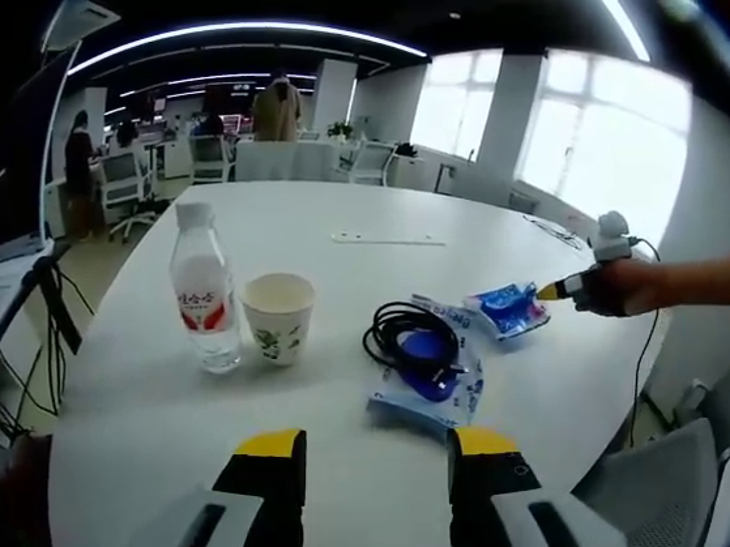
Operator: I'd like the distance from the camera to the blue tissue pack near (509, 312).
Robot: About 38.8 cm.
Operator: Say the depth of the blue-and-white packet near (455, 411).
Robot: About 26.2 cm.
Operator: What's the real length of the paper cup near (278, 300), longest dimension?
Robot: About 9.3 cm.
